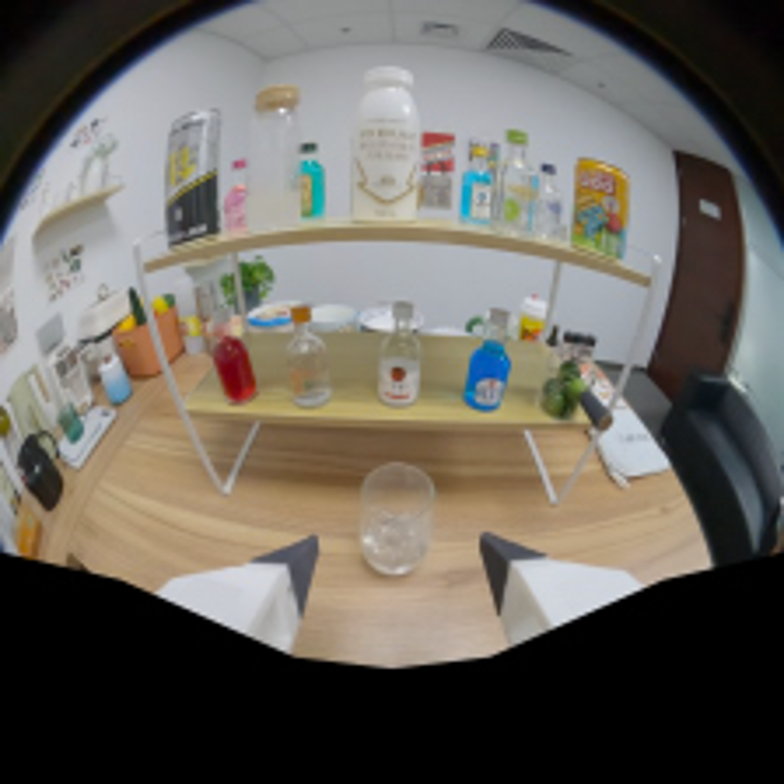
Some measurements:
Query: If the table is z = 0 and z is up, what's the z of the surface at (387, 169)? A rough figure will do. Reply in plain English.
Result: Measured up from the table, the surface at (387, 169) is at 0.37 m.
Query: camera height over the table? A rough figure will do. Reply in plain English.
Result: The lens's height over the table is 0.34 m.
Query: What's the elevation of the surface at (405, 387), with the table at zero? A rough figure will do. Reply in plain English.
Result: Relative to the table, the height of the surface at (405, 387) is 0.18 m.
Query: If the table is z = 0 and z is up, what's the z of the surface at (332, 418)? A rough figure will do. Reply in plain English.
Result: Measured up from the table, the surface at (332, 418) is at 0.16 m.
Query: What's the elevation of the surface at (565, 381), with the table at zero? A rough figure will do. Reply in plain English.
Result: The surface at (565, 381) is 0.20 m above the table.
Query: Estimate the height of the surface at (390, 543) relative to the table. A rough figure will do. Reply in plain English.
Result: Relative to the table, the height of the surface at (390, 543) is 0.09 m.
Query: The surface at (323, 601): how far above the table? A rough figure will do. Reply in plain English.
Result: The surface at (323, 601) is 0.00 m above the table.
